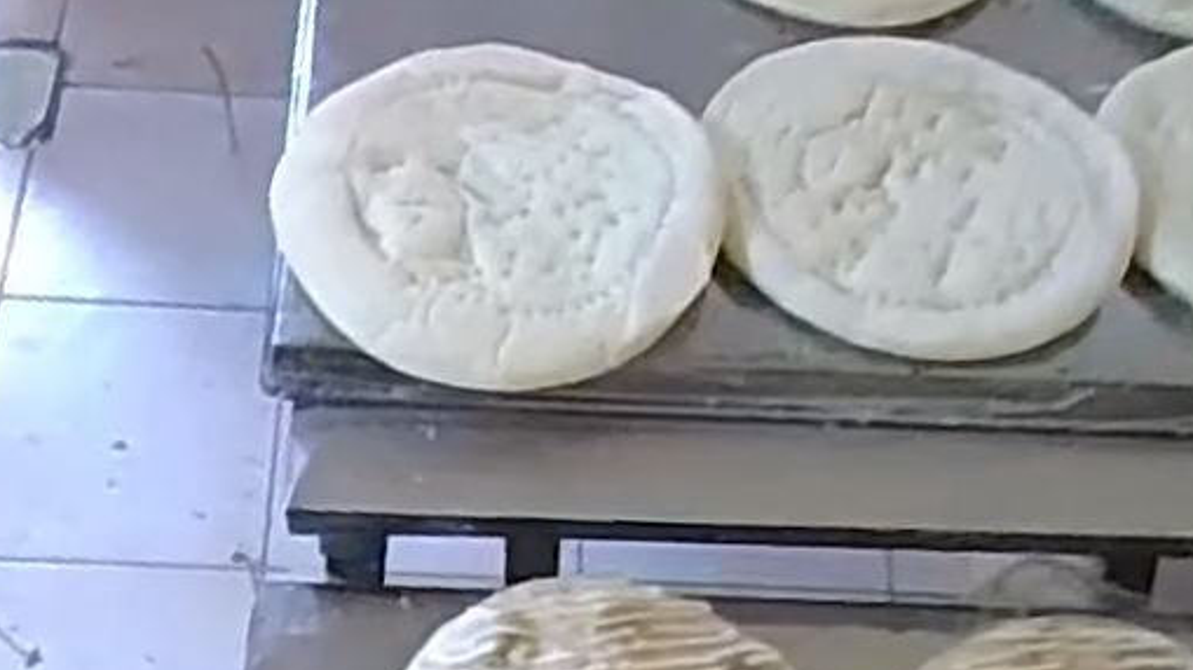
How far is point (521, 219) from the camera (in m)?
0.71
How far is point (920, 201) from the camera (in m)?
0.75
